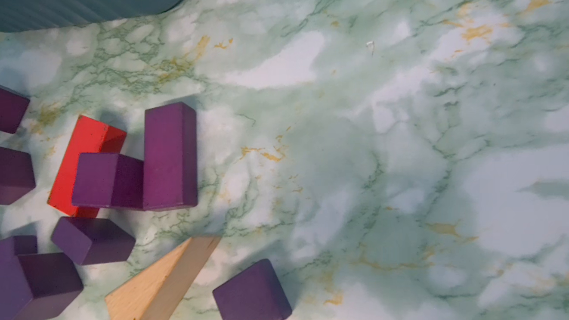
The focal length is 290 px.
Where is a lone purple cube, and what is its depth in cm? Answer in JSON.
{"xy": [250, 302], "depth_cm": 14.3}
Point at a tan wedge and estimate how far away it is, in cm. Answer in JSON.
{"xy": [159, 288], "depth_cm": 14.1}
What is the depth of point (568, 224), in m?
0.13
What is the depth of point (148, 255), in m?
0.18
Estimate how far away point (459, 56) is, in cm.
15.0
